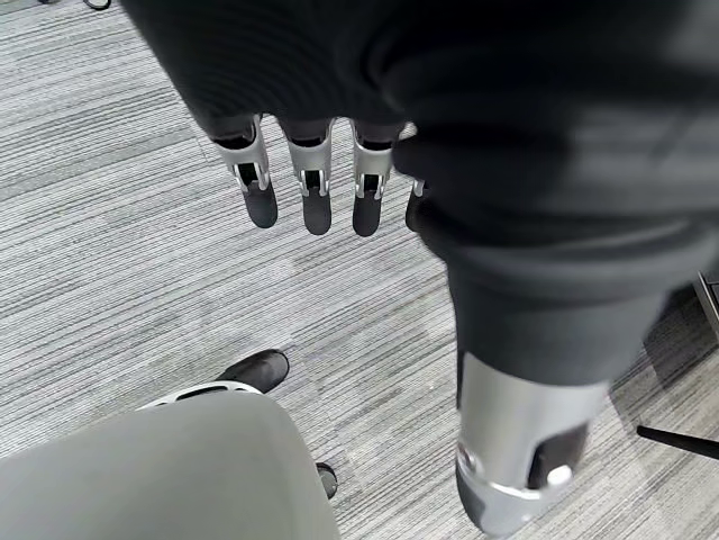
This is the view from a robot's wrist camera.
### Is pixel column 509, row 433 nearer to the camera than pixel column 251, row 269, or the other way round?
Pixel column 509, row 433

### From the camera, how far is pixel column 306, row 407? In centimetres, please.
About 60.5 centimetres

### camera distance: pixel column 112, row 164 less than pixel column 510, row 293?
No

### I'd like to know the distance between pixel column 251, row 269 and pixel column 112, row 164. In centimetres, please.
About 27.4 centimetres

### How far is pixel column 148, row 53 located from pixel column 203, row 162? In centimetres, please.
About 20.3 centimetres

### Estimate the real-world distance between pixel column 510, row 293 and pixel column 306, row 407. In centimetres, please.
About 59.2 centimetres

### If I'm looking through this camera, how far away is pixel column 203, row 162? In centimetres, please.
About 61.1 centimetres

